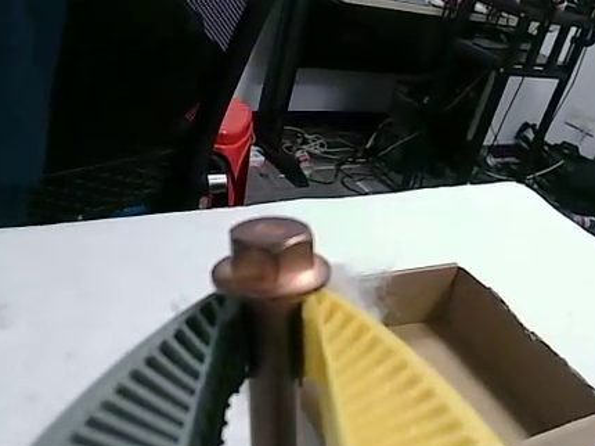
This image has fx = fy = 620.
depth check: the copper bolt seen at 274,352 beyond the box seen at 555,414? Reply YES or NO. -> NO.
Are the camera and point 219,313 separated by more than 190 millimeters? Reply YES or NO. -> NO.
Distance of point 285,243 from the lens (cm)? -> The depth is 11.6 centimeters.
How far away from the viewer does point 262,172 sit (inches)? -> About 82.9 inches from the camera.
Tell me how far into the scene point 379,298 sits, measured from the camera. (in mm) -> Looks like 431 millimeters.
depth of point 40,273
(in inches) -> 17.0 inches, roughly.
